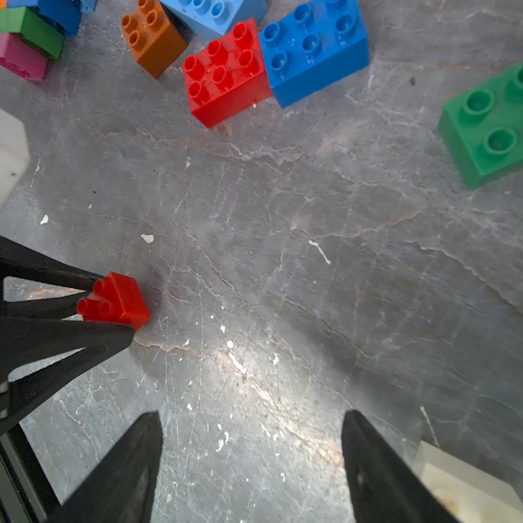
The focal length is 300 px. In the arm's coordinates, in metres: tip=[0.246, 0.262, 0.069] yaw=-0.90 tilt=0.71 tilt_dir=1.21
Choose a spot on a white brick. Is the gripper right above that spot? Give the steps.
White brick: pixel (466, 488)
Going straight down, the gripper lands at: (300, 380)
Gap right in the image ~ 0.065 m
Gap up in the image ~ -0.023 m
Image right, in the arm's axes = (cos(yaw), sin(yaw)) = (cos(-0.90), sin(-0.90)) = (0.622, -0.783)
Image up, in the arm's axes = (-sin(yaw), cos(yaw)) = (0.783, 0.622)
Move = gap right * image right + gap up * image up = 0.065 * (0.622, -0.783) + (-0.023) * (0.783, 0.622) = (0.022, -0.065) m
Goal = tip + move = (0.246, 0.262) + (0.022, -0.065) = (0.268, 0.197) m
Distance to move = sqrt(0.022**2 + (-0.065)**2) = 0.069 m
Lined up (within 0.02 m)? 0.069 >= 0.02, so no
